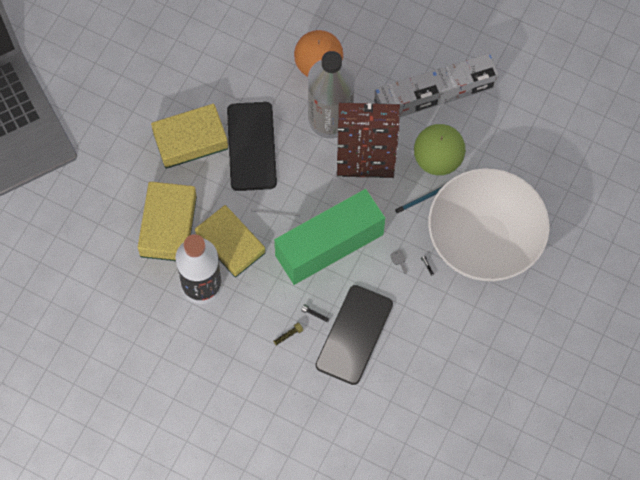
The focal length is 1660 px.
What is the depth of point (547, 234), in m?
2.452
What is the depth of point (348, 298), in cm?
247.0
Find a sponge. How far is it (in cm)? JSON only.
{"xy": [189, 136], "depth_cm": 253.5}
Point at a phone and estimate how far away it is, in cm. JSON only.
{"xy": [251, 146], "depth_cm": 256.0}
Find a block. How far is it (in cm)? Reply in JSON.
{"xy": [329, 236], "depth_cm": 244.1}
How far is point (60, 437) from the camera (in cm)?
239.9
